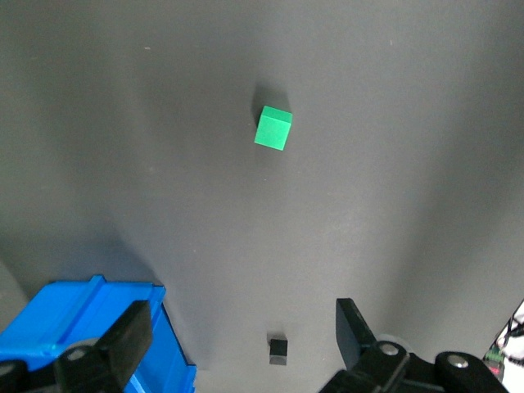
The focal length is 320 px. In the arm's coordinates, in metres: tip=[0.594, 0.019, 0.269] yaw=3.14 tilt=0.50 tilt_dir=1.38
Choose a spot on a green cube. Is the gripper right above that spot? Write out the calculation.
Green cube: pixel (275, 122)
Where the gripper would land: (275, 139)
Error right in the image ≈ 0.000 m
Error up in the image ≈ 0.020 m
Image right, in the arm's axes = (cos(yaw), sin(yaw)) = (cos(3.14), sin(3.14)) = (-1.000, 0.002)
Image up, in the arm's axes = (-sin(yaw), cos(yaw)) = (-0.002, -1.000)
Move = error right × image right + error up × image up = 0.000 × (-1.000, 0.002) + 0.020 × (-0.002, -1.000) = (0.000, -0.020) m
Goal = tip + move = (0.594, 0.019) + (0.000, -0.020) = (0.594, -0.001) m
Length of the move = √(0.000² + (-0.020)²) = 0.02000 m
Lined up (within 0.02 m)? 0.02000 ≥ 0.02, so no
